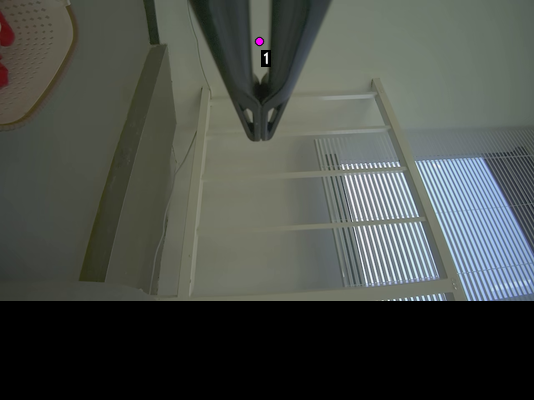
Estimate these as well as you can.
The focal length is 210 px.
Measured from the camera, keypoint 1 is 910 millimetres away.
